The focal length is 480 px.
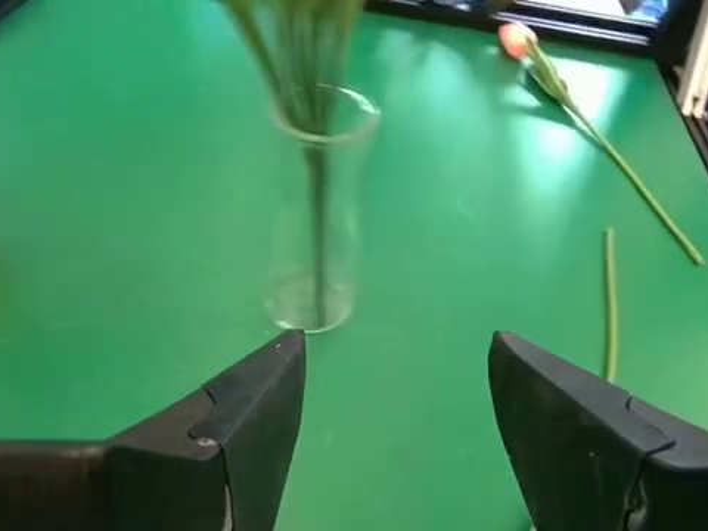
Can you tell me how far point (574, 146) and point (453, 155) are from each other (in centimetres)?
12.6

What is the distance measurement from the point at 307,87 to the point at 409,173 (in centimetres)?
21.3

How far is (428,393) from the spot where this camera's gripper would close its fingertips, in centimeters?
18.8

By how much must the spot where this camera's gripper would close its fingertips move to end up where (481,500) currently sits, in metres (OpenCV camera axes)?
(0.059, 0.104, 0.141)

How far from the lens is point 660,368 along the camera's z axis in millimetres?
317

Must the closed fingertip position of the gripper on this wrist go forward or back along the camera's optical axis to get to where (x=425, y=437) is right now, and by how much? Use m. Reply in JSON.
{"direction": "forward", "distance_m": 0.158}

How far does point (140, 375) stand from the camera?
268 millimetres

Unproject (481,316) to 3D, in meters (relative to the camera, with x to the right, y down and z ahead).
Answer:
(0.086, 0.034, 0.324)

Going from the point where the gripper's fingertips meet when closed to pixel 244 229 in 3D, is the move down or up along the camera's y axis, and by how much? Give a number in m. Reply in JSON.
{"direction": "up", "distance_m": 0.046}

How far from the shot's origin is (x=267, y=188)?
0.37m

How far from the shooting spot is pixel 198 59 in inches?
18.61

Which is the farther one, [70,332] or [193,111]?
[193,111]

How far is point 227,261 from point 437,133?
23.5 cm

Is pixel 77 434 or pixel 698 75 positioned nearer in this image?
pixel 77 434

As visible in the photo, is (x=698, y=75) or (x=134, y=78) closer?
(x=134, y=78)

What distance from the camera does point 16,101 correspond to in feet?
1.32

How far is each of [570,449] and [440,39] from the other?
1.878 ft

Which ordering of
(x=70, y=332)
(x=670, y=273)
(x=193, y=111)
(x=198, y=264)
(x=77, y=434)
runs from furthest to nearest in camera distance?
(x=193, y=111)
(x=670, y=273)
(x=198, y=264)
(x=70, y=332)
(x=77, y=434)

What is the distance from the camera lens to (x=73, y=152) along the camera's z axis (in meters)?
0.37

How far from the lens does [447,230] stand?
1.213ft

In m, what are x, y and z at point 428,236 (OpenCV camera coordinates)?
(0.056, -0.022, 0.363)

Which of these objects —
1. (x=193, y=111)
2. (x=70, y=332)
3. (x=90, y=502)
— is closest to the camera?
(x=90, y=502)

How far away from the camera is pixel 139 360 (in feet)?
0.90

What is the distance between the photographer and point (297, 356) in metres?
0.09

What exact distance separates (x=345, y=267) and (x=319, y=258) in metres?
0.05

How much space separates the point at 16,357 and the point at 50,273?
0.197 feet

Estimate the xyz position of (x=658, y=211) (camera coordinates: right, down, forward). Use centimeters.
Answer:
(26.1, -4.6, 41.2)
